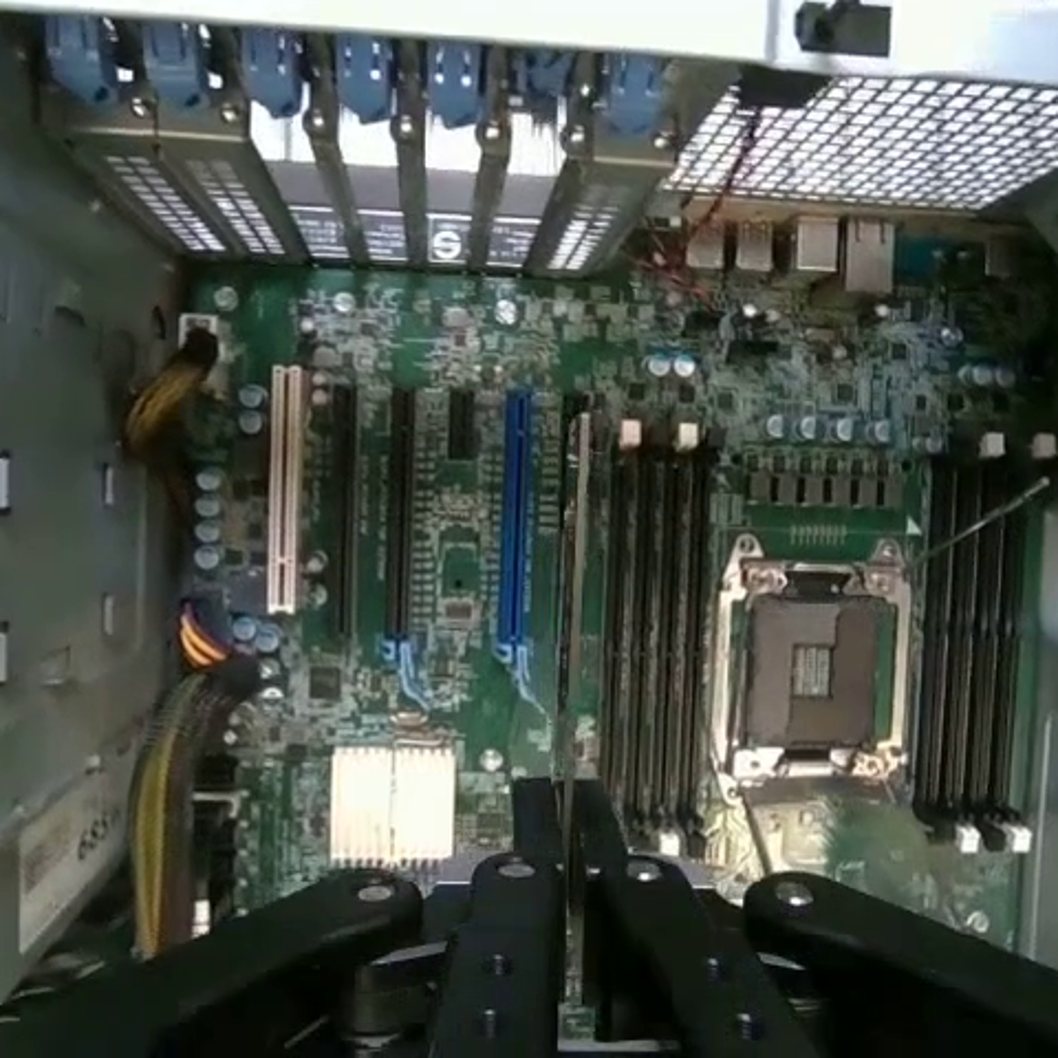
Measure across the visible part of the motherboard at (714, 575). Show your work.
Physical size ≈ 31.3 cm
Endpoints: (190, 555), (1029, 588)
Apparent size = √((1029 - 190)² + (588 - 555)²) = 840 px
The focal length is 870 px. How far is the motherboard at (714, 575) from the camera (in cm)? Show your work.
Distance = focal length · physical size / apparent size = 870 · 31.3 / 840 = 32.4 cm
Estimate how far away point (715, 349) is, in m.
0.321
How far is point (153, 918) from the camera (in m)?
0.238
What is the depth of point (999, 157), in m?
0.243
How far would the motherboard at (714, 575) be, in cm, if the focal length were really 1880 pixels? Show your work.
Distance = focal length · physical size / apparent size = 1880 · 31.3 / 840 = 70.1 cm
